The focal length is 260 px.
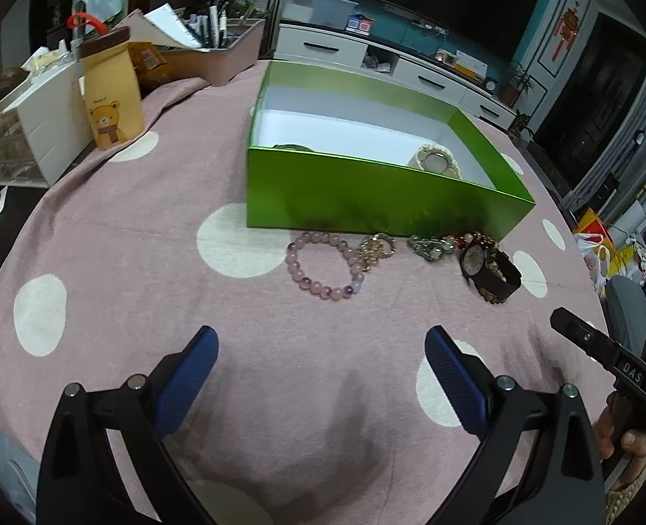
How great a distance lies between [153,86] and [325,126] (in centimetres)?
28.9

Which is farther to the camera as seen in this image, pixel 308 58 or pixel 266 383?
pixel 308 58

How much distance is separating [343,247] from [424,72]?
1.942 m

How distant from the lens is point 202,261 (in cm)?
17.3

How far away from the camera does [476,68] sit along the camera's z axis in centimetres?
148.1

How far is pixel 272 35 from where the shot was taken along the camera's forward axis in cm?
130.2

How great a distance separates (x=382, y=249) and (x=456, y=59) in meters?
2.303

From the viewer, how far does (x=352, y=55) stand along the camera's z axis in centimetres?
136.2

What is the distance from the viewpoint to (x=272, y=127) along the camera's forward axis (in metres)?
0.275

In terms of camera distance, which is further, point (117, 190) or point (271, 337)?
point (117, 190)

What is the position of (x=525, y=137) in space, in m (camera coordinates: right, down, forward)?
(2.175, -1.305, 1.944)

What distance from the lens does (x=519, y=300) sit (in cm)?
22.6

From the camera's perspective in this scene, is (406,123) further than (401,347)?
Yes

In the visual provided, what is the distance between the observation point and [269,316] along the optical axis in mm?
165

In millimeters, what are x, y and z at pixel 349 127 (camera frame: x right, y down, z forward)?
(35, -177, 312)

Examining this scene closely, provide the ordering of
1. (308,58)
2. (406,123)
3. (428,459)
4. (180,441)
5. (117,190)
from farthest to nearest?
(308,58) → (406,123) → (117,190) → (428,459) → (180,441)

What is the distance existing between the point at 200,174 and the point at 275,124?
11.9cm

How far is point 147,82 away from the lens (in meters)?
0.263

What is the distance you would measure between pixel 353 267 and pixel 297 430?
0.121 meters

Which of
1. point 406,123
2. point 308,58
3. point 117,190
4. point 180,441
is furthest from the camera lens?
point 308,58

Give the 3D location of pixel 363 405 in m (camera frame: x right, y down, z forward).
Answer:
(0.025, 0.090, 0.146)

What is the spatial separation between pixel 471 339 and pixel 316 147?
0.809ft

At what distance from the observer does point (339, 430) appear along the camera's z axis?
0.442ft
